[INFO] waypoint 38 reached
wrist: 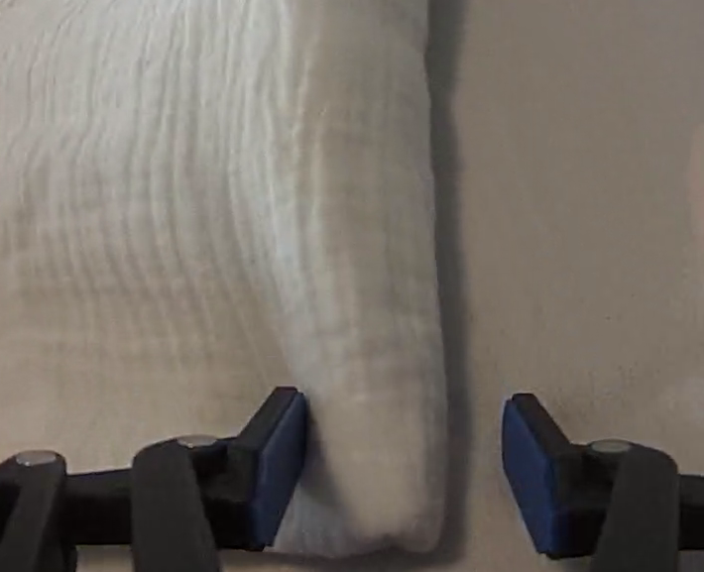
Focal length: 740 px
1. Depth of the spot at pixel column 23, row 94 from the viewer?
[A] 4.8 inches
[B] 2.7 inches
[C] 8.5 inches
C
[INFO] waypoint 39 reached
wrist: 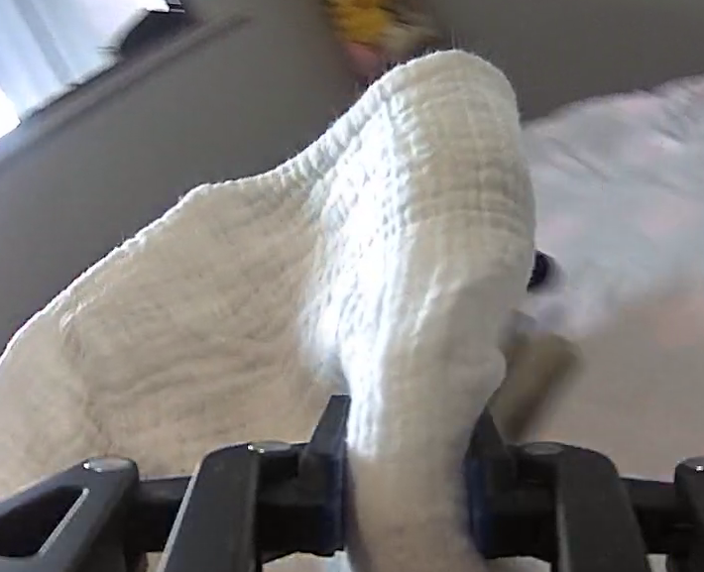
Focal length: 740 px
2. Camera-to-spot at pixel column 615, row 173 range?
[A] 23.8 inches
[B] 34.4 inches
B
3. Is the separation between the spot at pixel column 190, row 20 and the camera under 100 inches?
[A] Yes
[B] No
A
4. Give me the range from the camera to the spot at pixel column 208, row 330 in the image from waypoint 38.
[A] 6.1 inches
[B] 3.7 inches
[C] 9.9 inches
A
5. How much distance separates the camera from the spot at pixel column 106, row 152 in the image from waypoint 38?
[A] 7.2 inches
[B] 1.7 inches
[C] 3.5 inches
A
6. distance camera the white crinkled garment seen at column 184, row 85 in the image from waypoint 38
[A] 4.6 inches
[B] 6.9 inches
B
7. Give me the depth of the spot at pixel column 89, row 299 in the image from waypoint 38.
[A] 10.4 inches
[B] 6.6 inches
B
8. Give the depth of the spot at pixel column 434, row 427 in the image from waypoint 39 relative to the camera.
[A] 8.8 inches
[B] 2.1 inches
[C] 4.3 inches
C
